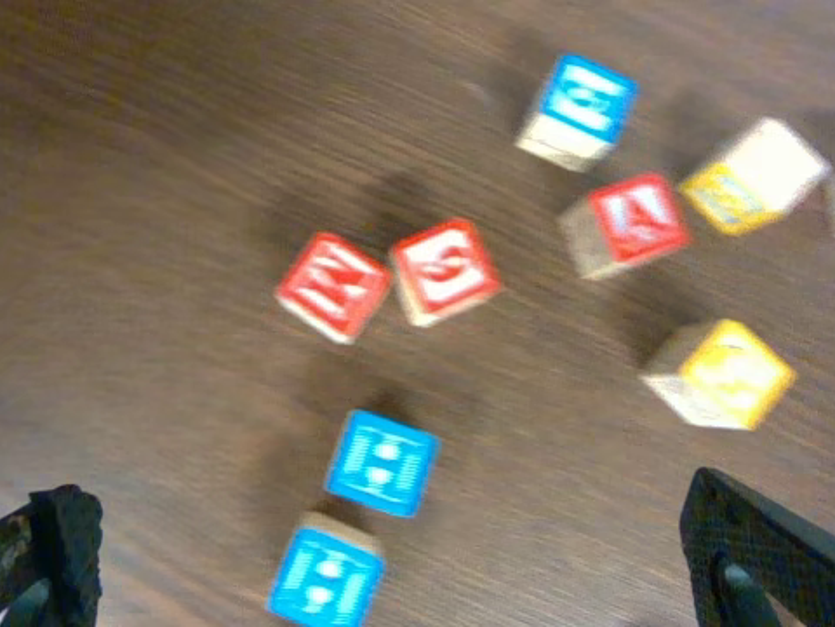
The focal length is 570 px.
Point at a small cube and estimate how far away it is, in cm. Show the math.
Pixel: (621, 225)
Edge pixels: (608, 187), (638, 265)
Apparent size = √((638 - 608)² + (265 - 187)²) = 84 px
Real size ≈ 3.3 cm
Depth = focal length × real size / apparent size = 570 × 3.3 / 84 = 22.4 cm
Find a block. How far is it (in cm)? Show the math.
Pixel: (764, 173)
Edge pixels: (725, 148), (789, 212)
Apparent size = √((789 - 725)² + (212 - 148)²) = 91 px
Real size ≈ 3.6 cm
Depth = focal length × real size / apparent size = 570 × 3.6 / 91 = 22.5 cm
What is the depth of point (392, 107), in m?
0.256
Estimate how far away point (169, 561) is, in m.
0.221
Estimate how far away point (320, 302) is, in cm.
20.9
